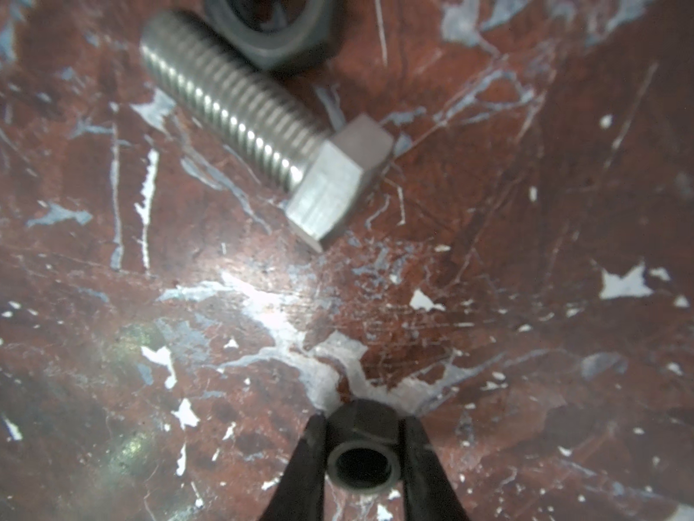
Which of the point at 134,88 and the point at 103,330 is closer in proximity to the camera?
the point at 134,88

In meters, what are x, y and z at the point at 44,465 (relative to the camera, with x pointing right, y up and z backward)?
(-0.133, -0.085, -0.134)

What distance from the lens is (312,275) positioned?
8.3 centimetres

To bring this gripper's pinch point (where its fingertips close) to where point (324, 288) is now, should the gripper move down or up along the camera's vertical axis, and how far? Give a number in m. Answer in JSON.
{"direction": "up", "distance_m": 0.043}

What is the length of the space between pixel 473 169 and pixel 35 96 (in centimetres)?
11.0

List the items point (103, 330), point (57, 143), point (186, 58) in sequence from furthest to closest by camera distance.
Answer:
point (103, 330) → point (57, 143) → point (186, 58)

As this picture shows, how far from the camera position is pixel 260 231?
81 millimetres

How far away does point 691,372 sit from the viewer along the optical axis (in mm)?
75

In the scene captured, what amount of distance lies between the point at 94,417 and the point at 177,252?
82mm

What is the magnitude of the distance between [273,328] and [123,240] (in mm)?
49

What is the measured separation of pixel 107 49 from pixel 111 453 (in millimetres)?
137

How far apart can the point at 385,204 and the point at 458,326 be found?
3.8 cm

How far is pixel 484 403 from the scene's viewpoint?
3.49 inches

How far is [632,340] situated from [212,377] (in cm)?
12.6

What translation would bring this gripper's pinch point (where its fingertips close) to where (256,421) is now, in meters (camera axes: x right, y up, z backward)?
(-0.035, -0.003, -0.012)

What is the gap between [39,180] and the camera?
86mm

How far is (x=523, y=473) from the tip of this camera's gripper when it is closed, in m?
0.059

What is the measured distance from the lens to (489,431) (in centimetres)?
9.2

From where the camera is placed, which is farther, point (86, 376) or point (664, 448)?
point (86, 376)

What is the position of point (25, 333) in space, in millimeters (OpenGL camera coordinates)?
(-112, -24, -108)

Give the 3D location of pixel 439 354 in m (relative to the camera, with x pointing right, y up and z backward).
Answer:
(0.027, -0.026, -0.085)

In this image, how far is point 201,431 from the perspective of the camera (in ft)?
0.366

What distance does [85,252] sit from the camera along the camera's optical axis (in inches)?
3.63

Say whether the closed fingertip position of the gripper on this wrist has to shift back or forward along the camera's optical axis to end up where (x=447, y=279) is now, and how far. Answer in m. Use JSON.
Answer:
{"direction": "back", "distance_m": 0.017}

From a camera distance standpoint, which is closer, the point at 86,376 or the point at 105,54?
the point at 105,54

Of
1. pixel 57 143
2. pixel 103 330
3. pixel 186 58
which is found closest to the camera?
pixel 186 58

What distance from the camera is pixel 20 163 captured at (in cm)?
8.5
